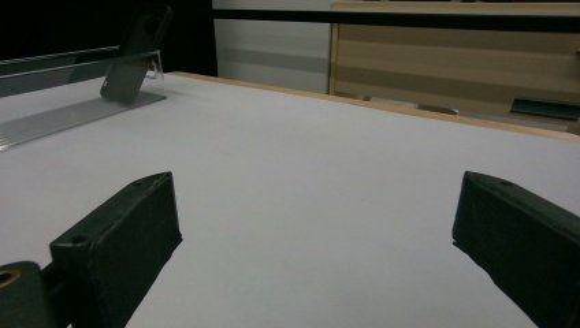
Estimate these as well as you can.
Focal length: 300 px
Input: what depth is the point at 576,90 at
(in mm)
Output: 1065 mm
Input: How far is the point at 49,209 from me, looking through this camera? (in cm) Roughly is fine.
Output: 23 cm
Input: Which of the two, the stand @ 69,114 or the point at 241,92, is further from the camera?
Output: the point at 241,92
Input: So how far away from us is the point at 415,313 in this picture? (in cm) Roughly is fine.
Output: 15 cm
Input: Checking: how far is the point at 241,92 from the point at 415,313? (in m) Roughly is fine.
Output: 0.43 m
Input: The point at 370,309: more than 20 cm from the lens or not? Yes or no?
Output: no
